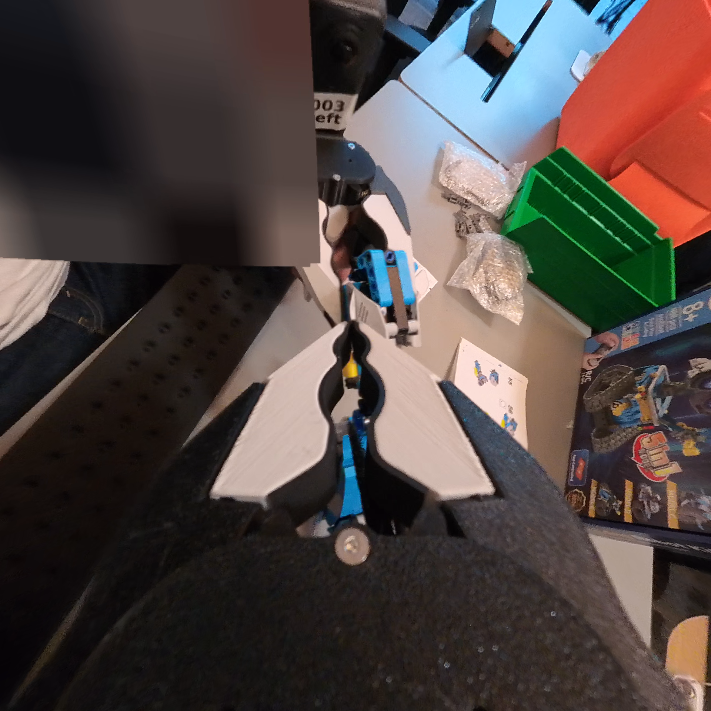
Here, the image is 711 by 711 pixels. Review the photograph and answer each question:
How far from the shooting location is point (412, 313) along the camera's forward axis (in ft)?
0.587

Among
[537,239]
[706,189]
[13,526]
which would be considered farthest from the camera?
[706,189]

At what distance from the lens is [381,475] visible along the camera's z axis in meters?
0.070

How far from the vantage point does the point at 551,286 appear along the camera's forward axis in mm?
529

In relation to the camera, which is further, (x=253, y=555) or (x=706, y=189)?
(x=706, y=189)

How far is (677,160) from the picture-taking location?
48.6cm

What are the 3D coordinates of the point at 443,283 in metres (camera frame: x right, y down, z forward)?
(0.139, -0.113, 0.468)

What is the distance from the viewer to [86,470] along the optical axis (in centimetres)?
23.7

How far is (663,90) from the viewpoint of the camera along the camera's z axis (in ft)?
1.487

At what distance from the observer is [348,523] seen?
184 mm

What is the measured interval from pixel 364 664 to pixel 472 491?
3.6 centimetres

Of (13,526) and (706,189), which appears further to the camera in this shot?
(706,189)

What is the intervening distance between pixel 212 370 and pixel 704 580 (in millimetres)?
2259

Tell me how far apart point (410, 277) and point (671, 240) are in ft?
2.277

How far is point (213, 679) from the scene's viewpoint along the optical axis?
0.038m

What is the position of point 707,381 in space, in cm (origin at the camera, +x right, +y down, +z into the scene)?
(39.6, 3.0, 33.6)

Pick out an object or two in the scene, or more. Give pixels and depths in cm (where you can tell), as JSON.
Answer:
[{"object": "green bin", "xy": [588, 246]}, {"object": "model", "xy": [386, 277], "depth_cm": 17.0}, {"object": "black perforated board", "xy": [134, 384], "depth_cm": 26.5}]

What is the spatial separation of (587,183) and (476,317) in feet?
1.170
